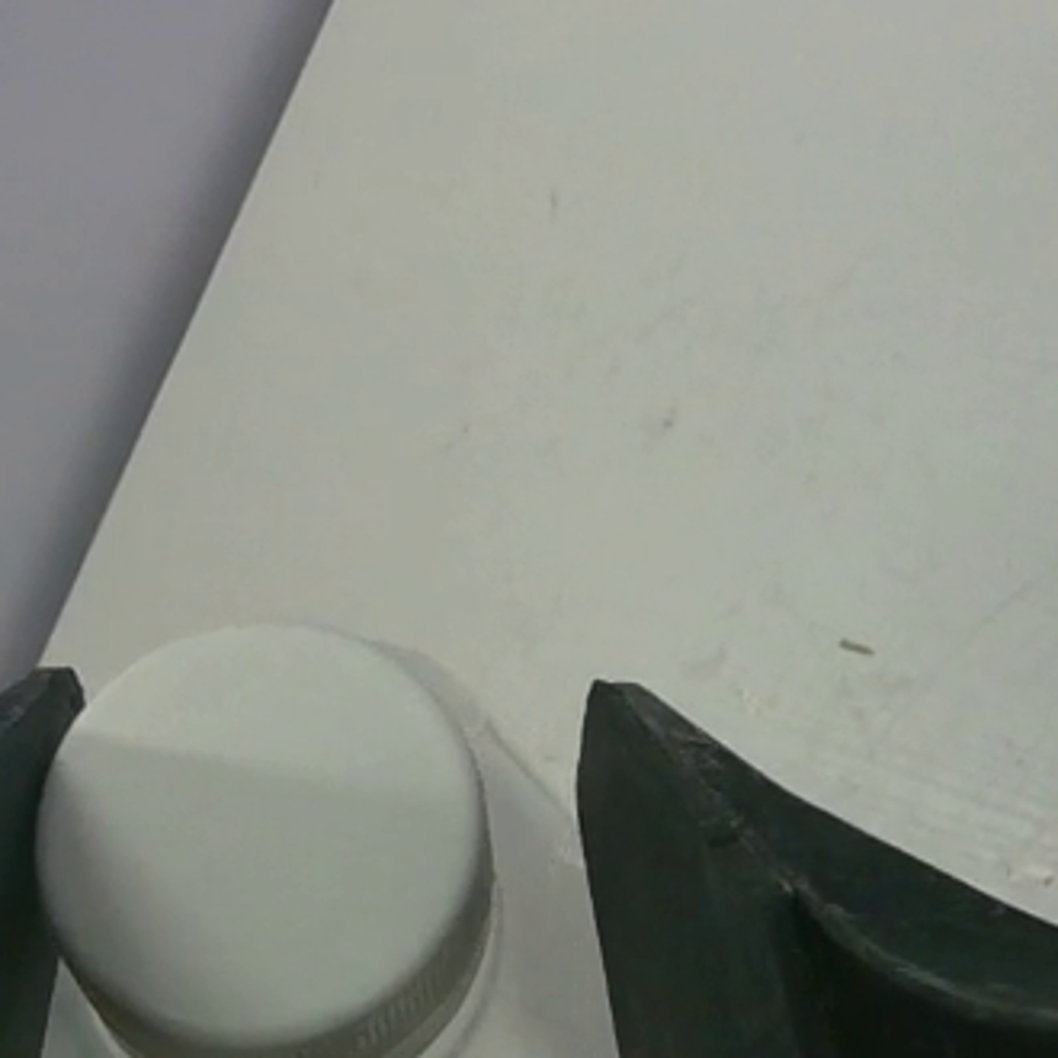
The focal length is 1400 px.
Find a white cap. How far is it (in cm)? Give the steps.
Pixel: (267, 822)
Edges: (40, 867), (488, 867)
Size in pixels = 488 - 40 = 448 px
True size: about 4.0 cm
Depth = focal length * true size / size in pixels = 1400 * 4.0 / 448 = 12.5 cm
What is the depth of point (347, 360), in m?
0.68
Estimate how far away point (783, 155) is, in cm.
58.8
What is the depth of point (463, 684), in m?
0.58
